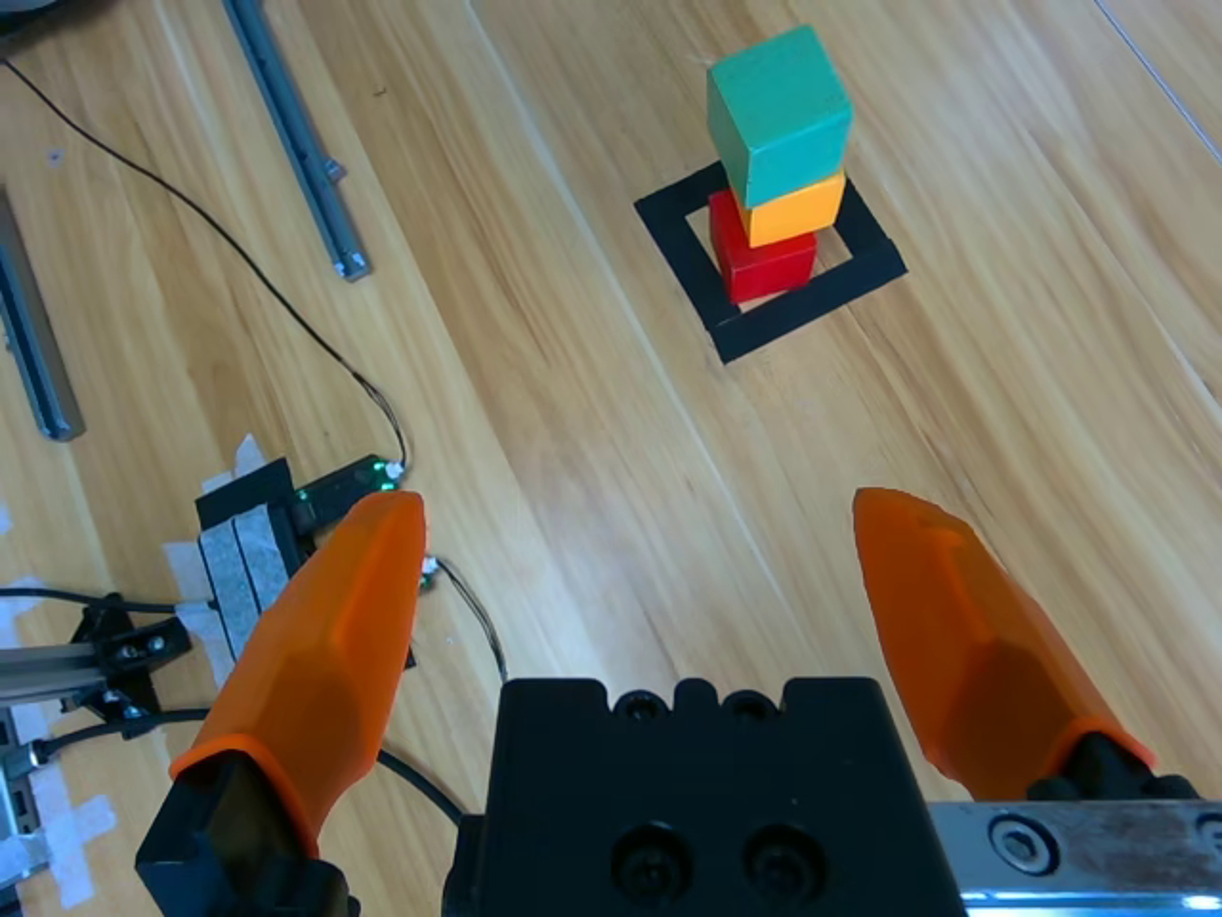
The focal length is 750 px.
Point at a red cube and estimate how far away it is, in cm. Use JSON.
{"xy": [783, 266], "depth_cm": 35.0}
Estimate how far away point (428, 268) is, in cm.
40.7
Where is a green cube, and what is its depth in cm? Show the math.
Pixel: (778, 100)
Edges: (750, 47), (809, 184)
Apparent size = √((809 - 750)² + (184 - 47)²) = 149 px
Physical size ≈ 5.5 cm
Depth = focal length × physical size / apparent size = 750 × 5.5 / 149 = 27.7 cm
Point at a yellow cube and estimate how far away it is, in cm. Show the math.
Pixel: (808, 209)
Edges: (742, 222), (841, 199)
Apparent size = √((841 - 742)² + (222 - 199)²) = 102 px
Physical size ≈ 4.3 cm
Depth = focal length × physical size / apparent size = 750 × 4.3 / 102 = 31.6 cm
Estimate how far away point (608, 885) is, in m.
0.064
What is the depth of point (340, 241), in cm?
40.2
